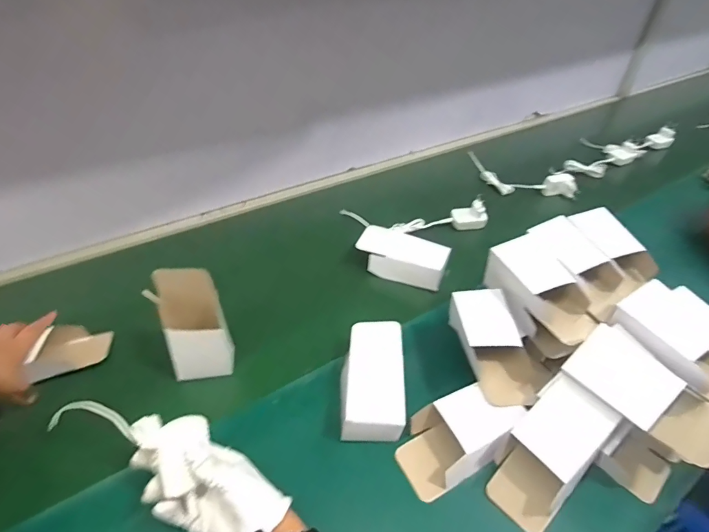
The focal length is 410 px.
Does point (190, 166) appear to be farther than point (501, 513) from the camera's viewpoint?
Yes

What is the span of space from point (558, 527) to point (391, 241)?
1.435ft

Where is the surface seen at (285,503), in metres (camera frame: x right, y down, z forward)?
(-0.062, 0.216, 0.379)

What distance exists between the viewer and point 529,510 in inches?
16.22

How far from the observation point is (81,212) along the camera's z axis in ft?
2.235

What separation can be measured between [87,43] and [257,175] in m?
0.334

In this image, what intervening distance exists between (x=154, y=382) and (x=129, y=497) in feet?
0.499

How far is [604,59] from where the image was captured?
1.327m

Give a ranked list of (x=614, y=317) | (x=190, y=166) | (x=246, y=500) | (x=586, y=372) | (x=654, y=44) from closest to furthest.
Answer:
(x=246, y=500)
(x=586, y=372)
(x=614, y=317)
(x=190, y=166)
(x=654, y=44)

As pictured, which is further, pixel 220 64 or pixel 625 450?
pixel 220 64

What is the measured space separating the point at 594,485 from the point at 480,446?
0.129 metres

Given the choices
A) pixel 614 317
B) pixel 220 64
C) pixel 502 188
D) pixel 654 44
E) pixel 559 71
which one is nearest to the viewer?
pixel 614 317

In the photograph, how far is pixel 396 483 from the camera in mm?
458

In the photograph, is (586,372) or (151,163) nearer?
(586,372)

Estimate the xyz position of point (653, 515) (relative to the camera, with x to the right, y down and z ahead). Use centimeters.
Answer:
(30.1, 25.1, 40.8)

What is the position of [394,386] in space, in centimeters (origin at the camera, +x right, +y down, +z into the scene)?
(4.6, 13.9, 47.4)

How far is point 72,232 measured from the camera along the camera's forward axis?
2.273ft

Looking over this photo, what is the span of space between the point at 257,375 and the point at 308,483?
6.19 inches

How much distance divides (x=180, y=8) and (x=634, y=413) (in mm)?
727

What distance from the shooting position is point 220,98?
0.690 m

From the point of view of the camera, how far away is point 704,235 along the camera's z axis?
75.0 centimetres

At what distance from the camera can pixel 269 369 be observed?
1.861 feet

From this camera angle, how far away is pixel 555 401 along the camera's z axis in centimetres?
42.3
